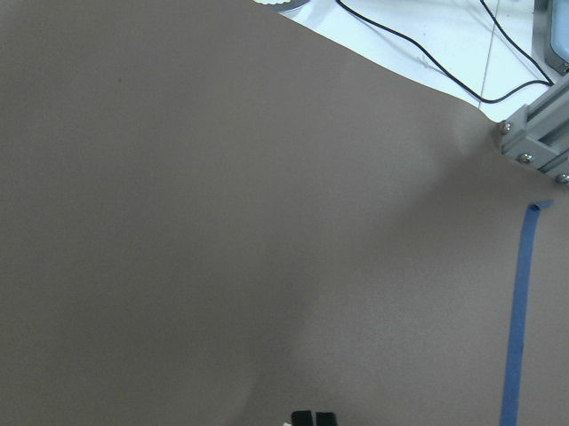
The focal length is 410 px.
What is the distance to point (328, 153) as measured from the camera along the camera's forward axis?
0.872 feet

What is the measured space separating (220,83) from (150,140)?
0.206 ft

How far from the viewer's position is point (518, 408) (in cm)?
22.8

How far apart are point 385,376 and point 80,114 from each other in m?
0.220

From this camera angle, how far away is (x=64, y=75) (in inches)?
9.46

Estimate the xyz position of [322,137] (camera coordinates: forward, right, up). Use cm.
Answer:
(27.0, 2.4, 5.1)

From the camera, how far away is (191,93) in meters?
0.258

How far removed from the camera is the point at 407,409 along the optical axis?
211 millimetres

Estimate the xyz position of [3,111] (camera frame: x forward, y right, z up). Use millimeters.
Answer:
(222, -152, 56)

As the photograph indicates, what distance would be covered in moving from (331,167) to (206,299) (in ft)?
0.374

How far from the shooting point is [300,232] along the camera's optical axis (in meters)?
0.237

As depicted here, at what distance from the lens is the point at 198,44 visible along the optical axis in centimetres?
27.6

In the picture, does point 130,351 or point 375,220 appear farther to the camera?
point 375,220

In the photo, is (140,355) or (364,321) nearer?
(140,355)

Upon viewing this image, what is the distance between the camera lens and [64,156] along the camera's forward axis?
0.722 ft

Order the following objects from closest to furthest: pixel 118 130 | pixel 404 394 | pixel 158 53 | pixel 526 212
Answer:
pixel 404 394 < pixel 118 130 < pixel 158 53 < pixel 526 212

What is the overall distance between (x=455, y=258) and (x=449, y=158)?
76mm

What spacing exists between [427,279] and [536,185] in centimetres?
12.9

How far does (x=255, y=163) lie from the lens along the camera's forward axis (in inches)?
9.79

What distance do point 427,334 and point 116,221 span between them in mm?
179

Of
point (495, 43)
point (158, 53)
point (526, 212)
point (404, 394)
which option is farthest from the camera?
point (495, 43)

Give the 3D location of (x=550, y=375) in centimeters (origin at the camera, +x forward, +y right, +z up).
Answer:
(24.2, 15.6, -9.5)
